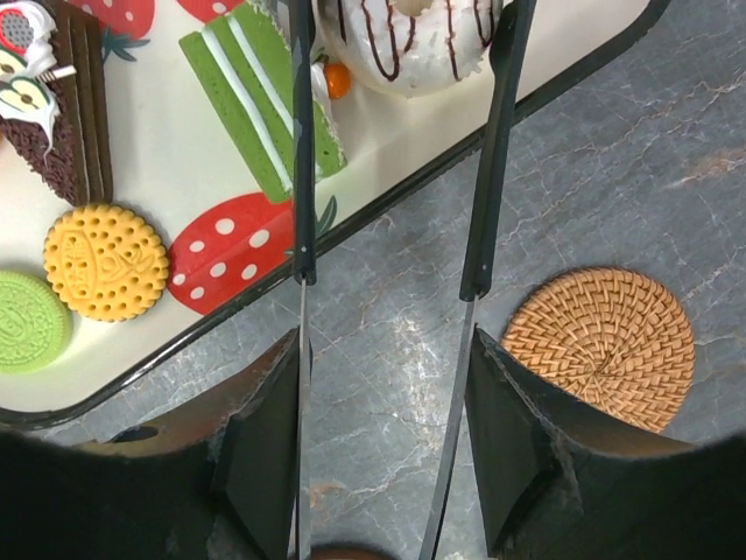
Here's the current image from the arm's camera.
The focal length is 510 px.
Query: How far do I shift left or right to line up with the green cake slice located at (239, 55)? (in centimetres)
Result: left by 5.1 cm
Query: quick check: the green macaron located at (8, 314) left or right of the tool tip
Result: left
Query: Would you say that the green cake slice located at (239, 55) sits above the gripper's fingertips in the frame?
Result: yes
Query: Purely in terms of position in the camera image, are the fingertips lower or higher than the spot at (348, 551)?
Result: higher
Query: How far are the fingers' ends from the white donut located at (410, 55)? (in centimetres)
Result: 10.0 cm
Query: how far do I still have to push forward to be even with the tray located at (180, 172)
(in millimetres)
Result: 83 mm
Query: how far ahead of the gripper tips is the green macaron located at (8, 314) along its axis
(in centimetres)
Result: 3.7 cm
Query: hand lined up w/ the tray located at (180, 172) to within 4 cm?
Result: no
